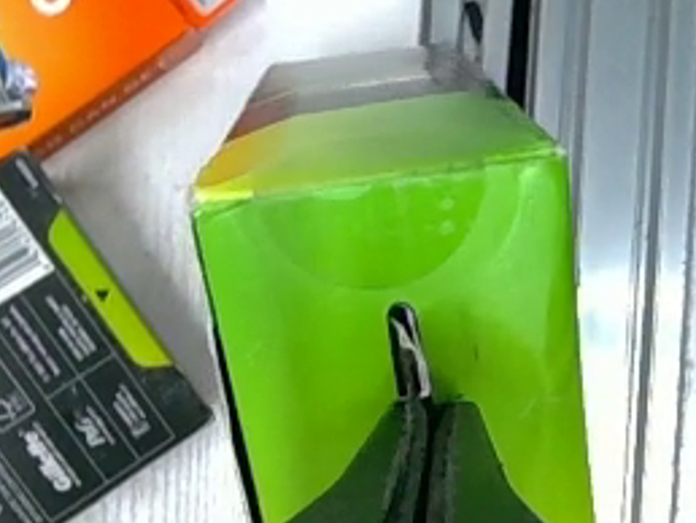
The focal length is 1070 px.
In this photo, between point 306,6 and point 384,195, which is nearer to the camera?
point 384,195

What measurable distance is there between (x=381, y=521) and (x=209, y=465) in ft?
0.90

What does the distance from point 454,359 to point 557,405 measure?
0.054 feet

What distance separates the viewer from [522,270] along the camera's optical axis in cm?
14.6

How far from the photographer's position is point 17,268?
0.31 m

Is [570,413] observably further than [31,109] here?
No

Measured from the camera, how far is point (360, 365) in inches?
5.90

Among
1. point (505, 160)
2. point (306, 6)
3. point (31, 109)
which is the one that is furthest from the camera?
point (306, 6)

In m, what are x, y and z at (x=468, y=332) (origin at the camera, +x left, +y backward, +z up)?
(-0.017, -0.148, -0.010)

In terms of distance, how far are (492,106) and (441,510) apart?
0.10 metres

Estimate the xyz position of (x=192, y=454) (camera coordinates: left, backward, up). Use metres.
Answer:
(0.051, -0.365, -0.065)

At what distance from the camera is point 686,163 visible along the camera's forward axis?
0.37 m

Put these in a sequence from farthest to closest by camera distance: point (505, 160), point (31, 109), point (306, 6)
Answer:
point (306, 6) → point (31, 109) → point (505, 160)

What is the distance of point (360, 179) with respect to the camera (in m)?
0.15

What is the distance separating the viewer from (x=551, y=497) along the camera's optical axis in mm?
153

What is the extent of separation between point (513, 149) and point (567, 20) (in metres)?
0.25

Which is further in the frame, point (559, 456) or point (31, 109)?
point (31, 109)

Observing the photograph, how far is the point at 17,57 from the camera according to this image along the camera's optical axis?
0.35 m

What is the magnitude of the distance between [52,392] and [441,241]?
0.19 metres

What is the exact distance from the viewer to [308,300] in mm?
148

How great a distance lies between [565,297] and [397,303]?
0.02 meters

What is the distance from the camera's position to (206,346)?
1.205 ft

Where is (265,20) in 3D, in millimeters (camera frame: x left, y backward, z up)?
(27, -375, 83)
